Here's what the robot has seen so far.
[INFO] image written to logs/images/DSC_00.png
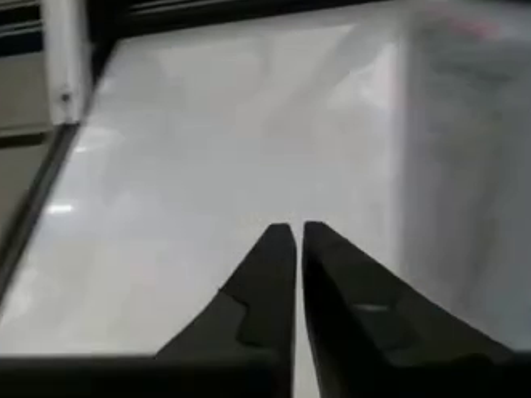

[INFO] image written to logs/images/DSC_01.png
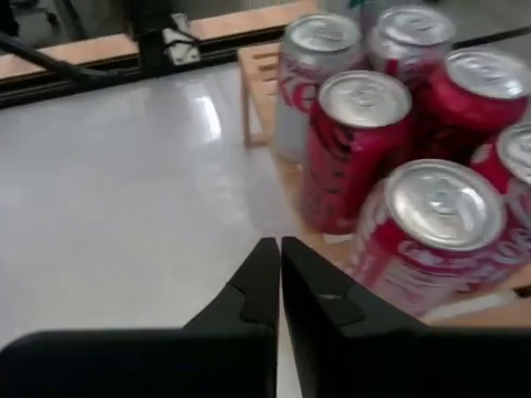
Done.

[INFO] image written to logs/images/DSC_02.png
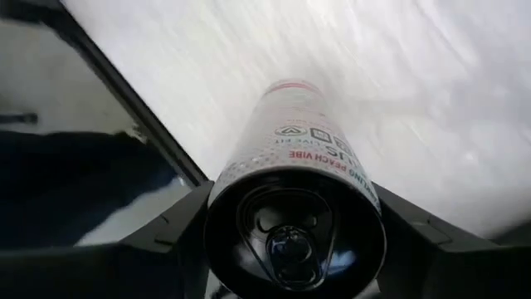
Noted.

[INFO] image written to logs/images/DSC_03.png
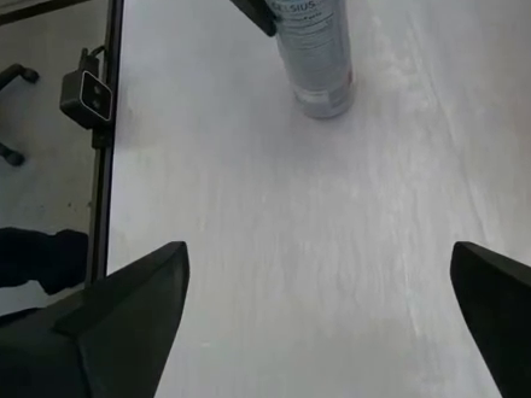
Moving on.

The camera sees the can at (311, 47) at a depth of 0.288m.
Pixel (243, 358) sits 0.330m from the camera.
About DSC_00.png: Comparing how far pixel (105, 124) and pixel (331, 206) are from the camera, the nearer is pixel (331, 206).
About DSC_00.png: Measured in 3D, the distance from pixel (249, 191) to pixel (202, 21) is 0.202m.
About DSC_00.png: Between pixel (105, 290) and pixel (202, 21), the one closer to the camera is pixel (105, 290).
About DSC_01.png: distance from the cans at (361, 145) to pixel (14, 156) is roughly 0.613m
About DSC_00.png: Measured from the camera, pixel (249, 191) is 0.293m away.
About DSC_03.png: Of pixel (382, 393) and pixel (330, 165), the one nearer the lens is pixel (382, 393).
